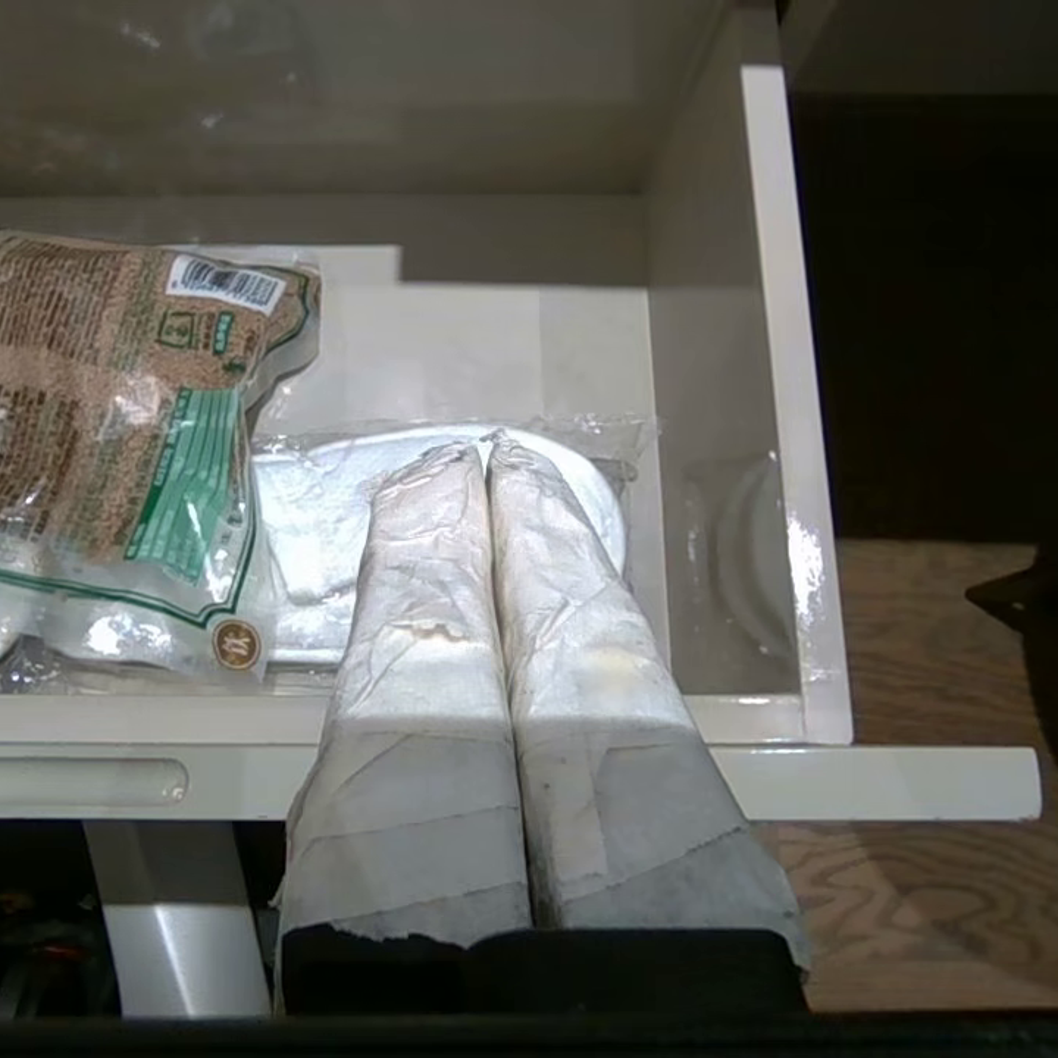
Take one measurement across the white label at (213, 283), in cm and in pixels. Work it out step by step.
True size ≈ 5.2 cm
Opposite edges: (169, 273), (278, 298)
Size in pixels = √((278 − 169)² + (298 − 273)²) = 112 px
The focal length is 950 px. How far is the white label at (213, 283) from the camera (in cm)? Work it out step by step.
Depth = focal length × true size ÷ size in pixels = 950 × 5.2 ÷ 112 = 44.1 cm
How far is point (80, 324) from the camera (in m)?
0.431
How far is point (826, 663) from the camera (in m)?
0.308
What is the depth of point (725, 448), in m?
0.370
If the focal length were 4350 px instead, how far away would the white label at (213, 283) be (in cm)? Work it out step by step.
Depth = focal length × true size ÷ size in pixels = 4350 × 5.2 ÷ 112 = 202.0 cm
